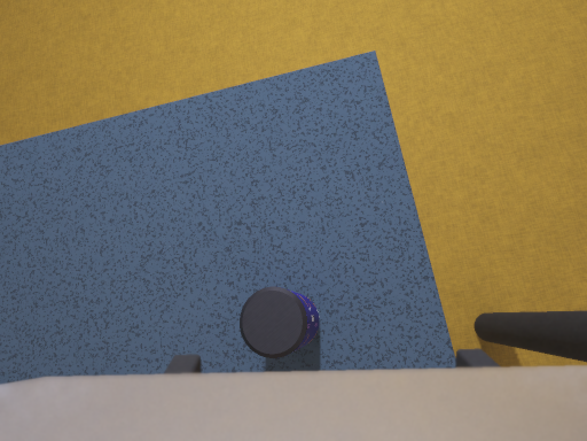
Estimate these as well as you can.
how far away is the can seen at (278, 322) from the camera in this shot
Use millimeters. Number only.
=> 373
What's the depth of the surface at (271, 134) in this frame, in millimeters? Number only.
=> 554
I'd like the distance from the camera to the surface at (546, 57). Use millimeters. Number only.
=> 1436
